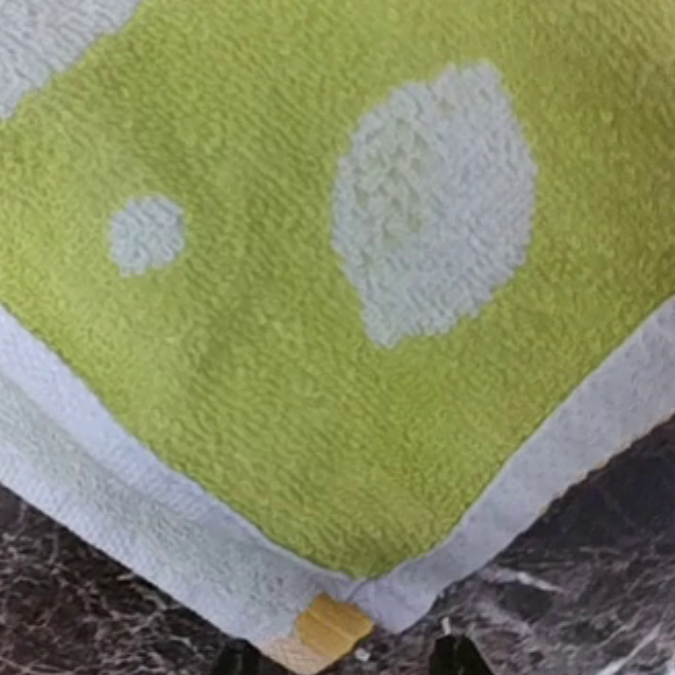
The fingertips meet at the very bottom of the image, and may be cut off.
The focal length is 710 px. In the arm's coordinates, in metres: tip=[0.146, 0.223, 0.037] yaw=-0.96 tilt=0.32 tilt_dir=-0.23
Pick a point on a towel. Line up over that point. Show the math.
Towel: pixel (291, 186)
Spot straight below the gripper: (322, 608)
Gap right in the image ≈ -0.003 m
Gap up in the image ≈ 0.067 m
Image right, in the arm's axes = (cos(yaw), sin(yaw)) = (cos(-0.96), sin(-0.96)) = (0.574, -0.819)
Image up, in the arm's axes = (-sin(yaw), cos(yaw)) = (0.819, 0.574)
Move = gap right × image right + gap up × image up = -0.003 × (0.574, -0.819) + 0.067 × (0.819, 0.574) = (0.053, 0.041) m
Goal = tip + move = (0.146, 0.223) + (0.053, 0.041) = (0.199, 0.264) m
Length of the move = √(0.053² + 0.041²) = 0.067 m
Lined up before moving (within 0.02 m)? 0.067 ≥ 0.02, so no
